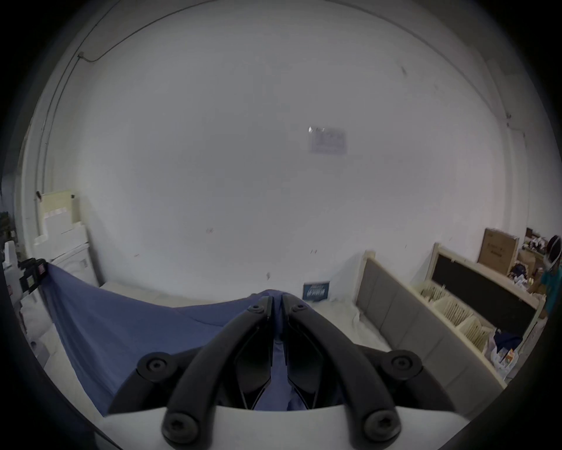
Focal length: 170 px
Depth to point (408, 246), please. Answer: Its depth is about 1018 millimeters.
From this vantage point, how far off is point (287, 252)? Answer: Around 955 millimeters.
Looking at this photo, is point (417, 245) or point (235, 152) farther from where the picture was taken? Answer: Point (417, 245) lies farther out.
